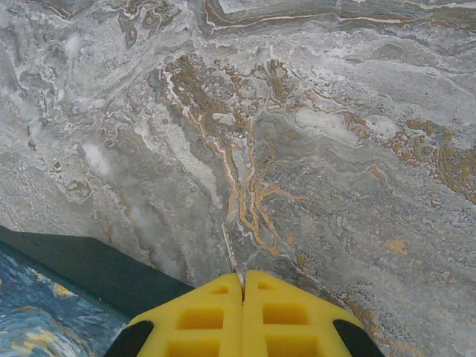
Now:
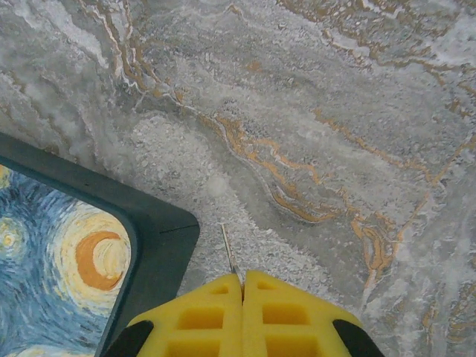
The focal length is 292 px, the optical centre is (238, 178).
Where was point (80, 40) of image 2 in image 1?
[195, 171]
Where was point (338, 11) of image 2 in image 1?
out of view
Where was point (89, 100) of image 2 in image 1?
[196, 240]
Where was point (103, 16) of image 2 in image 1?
[224, 150]
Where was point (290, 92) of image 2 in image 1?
[443, 289]
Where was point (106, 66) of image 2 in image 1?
[220, 206]
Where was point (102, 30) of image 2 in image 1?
[220, 165]
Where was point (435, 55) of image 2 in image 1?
out of view
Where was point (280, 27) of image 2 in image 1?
[433, 204]
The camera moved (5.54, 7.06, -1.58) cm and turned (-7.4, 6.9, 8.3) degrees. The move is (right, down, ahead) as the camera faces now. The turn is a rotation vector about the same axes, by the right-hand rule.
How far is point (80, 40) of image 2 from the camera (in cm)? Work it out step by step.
In image 1: (195, 171)
Lens distortion: small
With the camera's turn undone = (195, 171) rotated by (7.4, -6.9, -8.3) degrees = (154, 142)
Shift in y = 142 - 40 = 102 px
Pixels from centre = 142 - 178 = -36 px
Depth = (focal length * move down - pixels from centre * move ahead) / shift = (292 * 7.06 - (-36) * (-1.58)) / 102 = (2061.52 - 56.88) / 102 = 2004.64 / 102 = 19.7 cm
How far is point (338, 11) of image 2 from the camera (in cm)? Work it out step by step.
In image 1: out of view, so can't triangulate
Depth by eye ~ 16.8 cm
